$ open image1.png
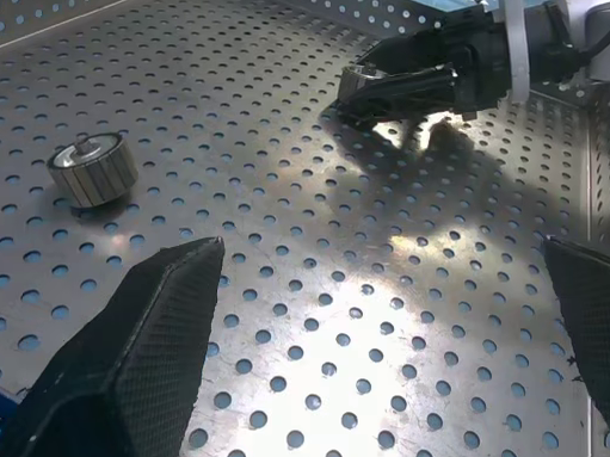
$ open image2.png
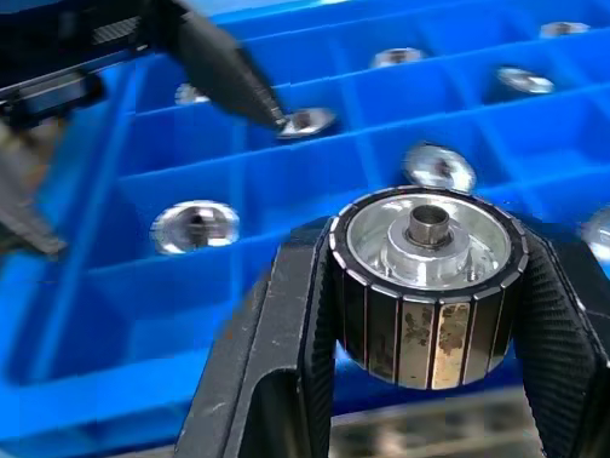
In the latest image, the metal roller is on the right.
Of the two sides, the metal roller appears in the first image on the left.
